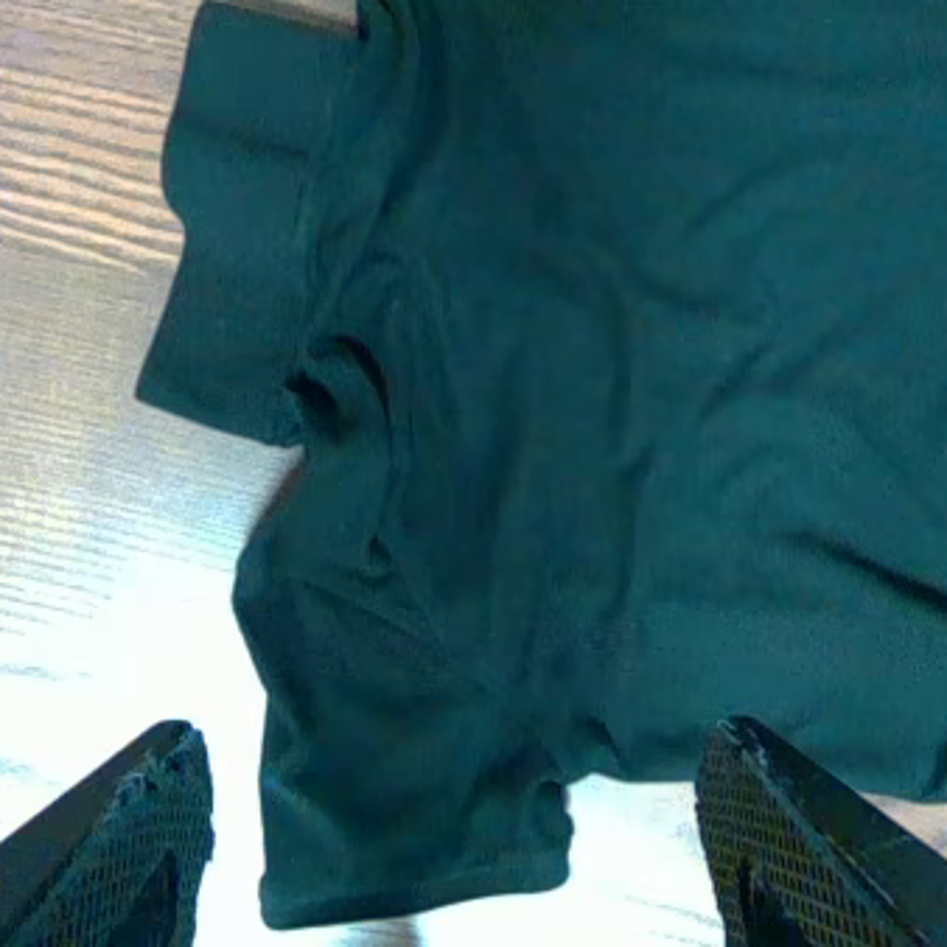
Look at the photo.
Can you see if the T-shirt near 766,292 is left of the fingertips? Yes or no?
no
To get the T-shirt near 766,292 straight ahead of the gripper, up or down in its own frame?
Go down.
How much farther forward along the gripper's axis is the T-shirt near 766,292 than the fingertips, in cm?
Around 36.3 cm forward.
